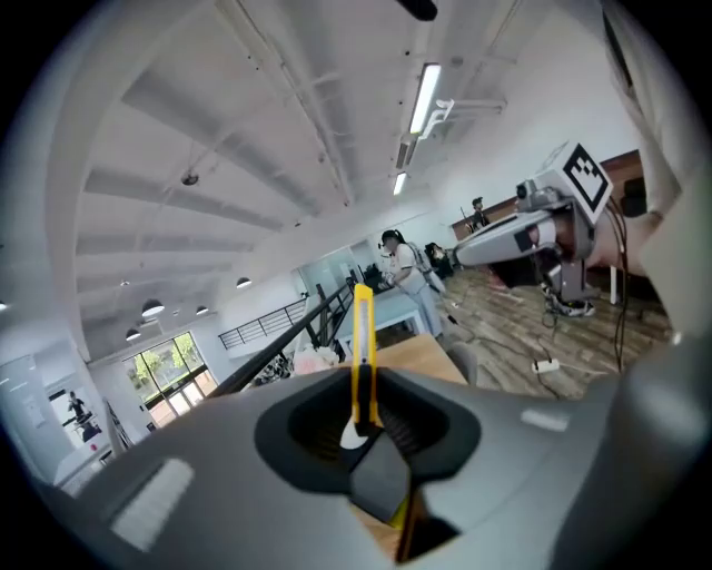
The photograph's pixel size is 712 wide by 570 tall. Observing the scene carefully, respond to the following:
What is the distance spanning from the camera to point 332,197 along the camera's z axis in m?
4.89

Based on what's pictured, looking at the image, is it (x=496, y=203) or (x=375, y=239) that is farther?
(x=375, y=239)

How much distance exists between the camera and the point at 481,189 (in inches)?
120.18

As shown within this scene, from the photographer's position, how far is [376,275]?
349.1 centimetres

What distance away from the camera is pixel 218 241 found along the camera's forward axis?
431.0cm

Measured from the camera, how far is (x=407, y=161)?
2.81 metres

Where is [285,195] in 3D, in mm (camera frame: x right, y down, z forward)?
(-1804, -2144, 3564)

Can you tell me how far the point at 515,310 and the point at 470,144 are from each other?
3476mm

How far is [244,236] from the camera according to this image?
4.96m

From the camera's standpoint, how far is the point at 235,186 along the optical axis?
2733mm

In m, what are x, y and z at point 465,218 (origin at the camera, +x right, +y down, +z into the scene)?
(2.860, -1.793, 3.975)

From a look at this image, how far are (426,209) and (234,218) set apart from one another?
5.85 meters

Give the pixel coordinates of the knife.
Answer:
(362, 341)

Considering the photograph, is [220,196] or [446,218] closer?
[220,196]

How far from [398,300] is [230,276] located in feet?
23.43

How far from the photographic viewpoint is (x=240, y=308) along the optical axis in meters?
6.15

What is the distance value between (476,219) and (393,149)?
7.925 ft
